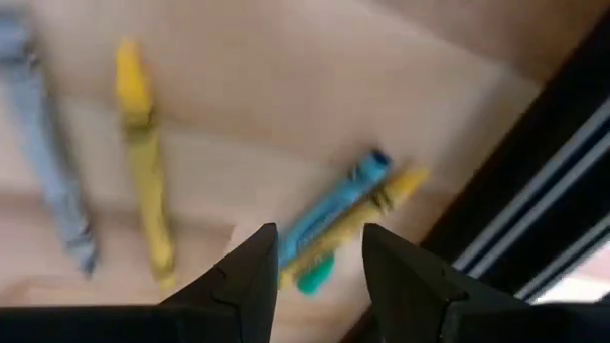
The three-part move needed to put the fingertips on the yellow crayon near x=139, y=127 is 5.6 centimetres to the left, 3.7 centimetres up and 0.1 centimetres back.
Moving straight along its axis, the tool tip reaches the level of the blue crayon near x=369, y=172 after 1.6 centimetres.
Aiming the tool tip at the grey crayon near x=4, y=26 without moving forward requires 7.9 centimetres to the left and 6.3 centimetres up.
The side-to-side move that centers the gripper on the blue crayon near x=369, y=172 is 1.7 centimetres to the right.
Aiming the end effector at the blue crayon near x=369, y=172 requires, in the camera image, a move up.
